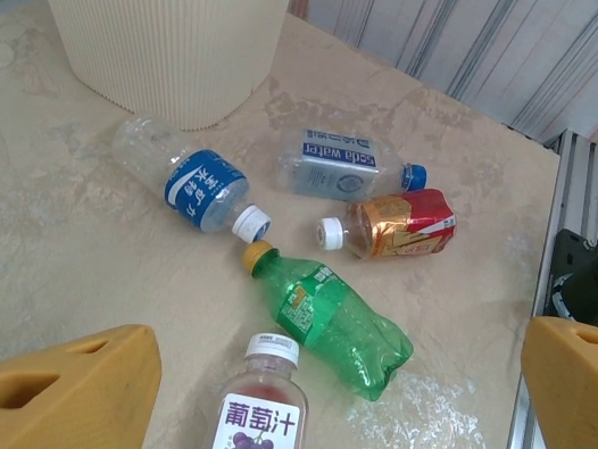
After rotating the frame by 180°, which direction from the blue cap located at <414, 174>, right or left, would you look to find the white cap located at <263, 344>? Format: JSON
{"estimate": "right"}
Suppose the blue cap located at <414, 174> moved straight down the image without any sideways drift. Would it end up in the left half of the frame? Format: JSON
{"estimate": "no"}
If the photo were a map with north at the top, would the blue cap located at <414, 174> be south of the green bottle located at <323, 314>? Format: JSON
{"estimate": "no"}
